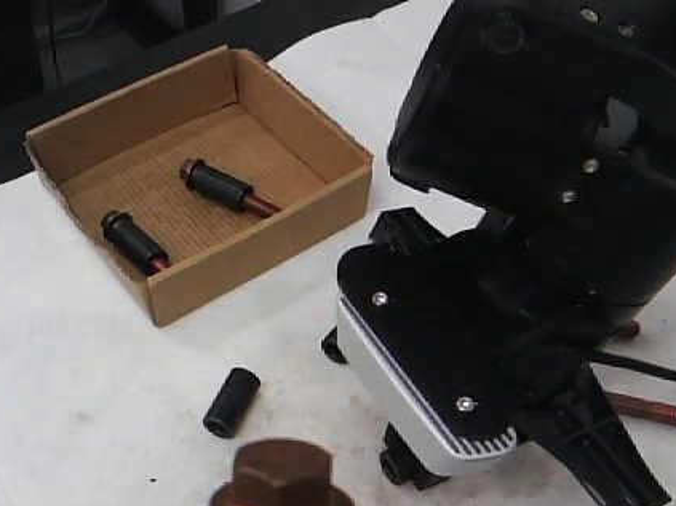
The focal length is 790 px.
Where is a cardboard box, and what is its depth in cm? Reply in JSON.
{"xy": [219, 107], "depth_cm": 55.1}
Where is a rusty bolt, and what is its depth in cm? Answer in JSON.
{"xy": [280, 498], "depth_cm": 10.2}
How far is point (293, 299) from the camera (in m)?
0.453
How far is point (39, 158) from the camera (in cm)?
49.1
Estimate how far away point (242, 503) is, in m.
0.107
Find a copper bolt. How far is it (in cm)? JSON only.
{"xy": [664, 414], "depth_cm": 38.9}
